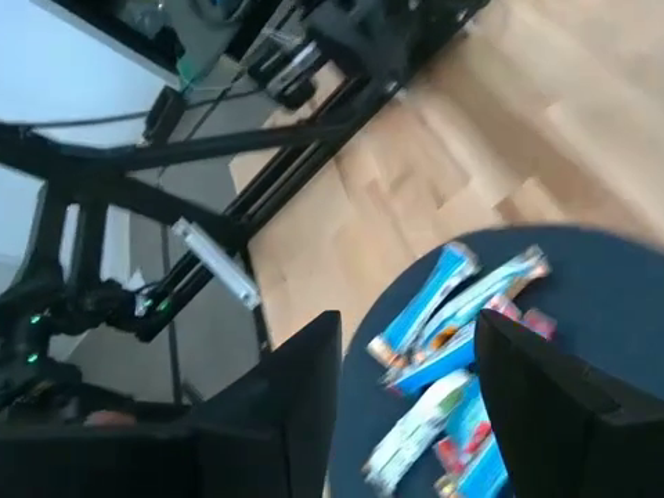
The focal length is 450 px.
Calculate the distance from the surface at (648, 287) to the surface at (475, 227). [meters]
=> 0.153 m
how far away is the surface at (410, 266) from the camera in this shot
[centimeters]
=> 45.5 cm
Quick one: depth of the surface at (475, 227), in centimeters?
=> 41.6 cm
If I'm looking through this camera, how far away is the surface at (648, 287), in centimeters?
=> 30.0 cm
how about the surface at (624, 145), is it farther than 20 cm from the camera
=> yes
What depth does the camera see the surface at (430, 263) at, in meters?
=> 0.438 m
